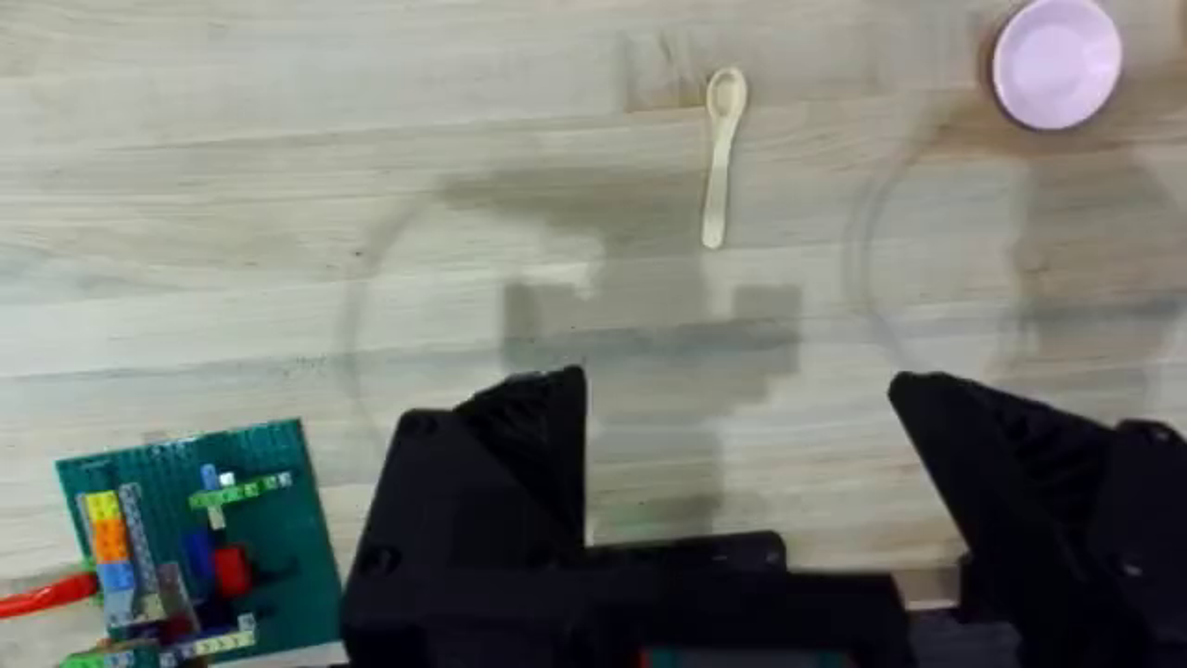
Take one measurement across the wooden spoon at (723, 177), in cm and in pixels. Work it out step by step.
Physical size ~ 11.0 cm
Opposite edges: (722, 246), (727, 68)
Size in pixels = sqrt((727 - 722)**2 + (246 - 68)**2) = 178 px
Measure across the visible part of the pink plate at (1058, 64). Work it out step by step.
Physical size ~ 8.0 cm
Opposite edges: (991, 65), (1121, 65)
Size in pixels = 1121 - 991 = 130 px
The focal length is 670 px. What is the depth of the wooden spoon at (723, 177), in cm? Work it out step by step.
Distance = focal length * physical size / size in pixels = 670 * 11.0 / 178 = 41.4 cm
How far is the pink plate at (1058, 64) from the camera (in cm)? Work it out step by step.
Distance = focal length * physical size / size in pixels = 670 * 8.0 / 130 = 41.2 cm
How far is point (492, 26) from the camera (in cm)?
41.3
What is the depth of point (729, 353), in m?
0.449
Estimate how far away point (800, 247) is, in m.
0.440
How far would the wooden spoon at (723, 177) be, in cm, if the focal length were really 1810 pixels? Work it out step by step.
Distance = focal length * physical size / size in pixels = 1810 * 11.0 / 178 = 111.9 cm
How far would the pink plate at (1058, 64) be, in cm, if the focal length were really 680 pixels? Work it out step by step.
Distance = focal length * physical size / size in pixels = 680 * 8.0 / 130 = 41.8 cm
